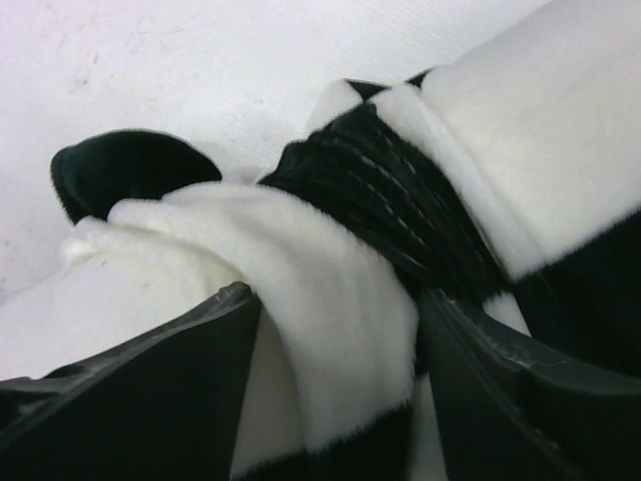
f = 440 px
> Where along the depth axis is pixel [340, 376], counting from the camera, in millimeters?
136
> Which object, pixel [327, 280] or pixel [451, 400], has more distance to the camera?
pixel [327, 280]
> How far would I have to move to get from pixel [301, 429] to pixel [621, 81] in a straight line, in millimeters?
148
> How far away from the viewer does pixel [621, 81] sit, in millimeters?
129
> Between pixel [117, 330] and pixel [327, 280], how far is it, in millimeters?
78
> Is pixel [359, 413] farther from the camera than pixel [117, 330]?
no
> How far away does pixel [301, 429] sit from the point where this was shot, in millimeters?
137
